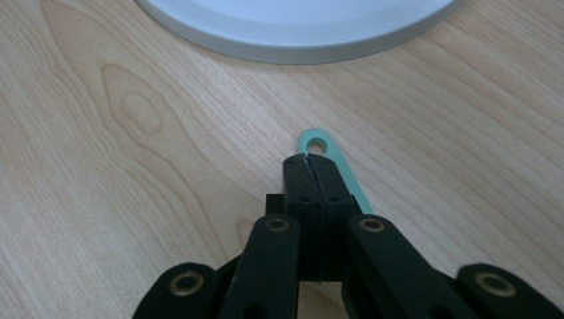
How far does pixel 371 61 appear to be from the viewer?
128 mm

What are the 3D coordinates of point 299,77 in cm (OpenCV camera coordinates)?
(0.8, -3.6, 12.7)

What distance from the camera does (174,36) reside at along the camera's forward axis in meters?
0.136

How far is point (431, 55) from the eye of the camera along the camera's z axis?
12.7 centimetres

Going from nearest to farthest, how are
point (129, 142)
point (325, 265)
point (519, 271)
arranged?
point (325, 265), point (519, 271), point (129, 142)

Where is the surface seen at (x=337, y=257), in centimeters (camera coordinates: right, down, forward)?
(1.5, 2.6, 7.7)

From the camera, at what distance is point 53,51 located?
13.8 centimetres

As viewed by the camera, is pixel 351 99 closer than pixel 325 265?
No

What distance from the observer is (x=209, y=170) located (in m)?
0.118

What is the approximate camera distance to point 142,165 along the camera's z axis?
120 mm

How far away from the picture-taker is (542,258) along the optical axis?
10.3cm

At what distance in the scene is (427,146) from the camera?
0.116 m

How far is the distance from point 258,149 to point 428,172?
0.225 feet

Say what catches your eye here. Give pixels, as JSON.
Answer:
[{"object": "thin teal handle", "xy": [346, 170]}]

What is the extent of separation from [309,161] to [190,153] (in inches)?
2.09

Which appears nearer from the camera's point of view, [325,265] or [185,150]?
[325,265]

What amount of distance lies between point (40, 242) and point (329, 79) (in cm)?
13.6

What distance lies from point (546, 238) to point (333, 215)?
89 mm
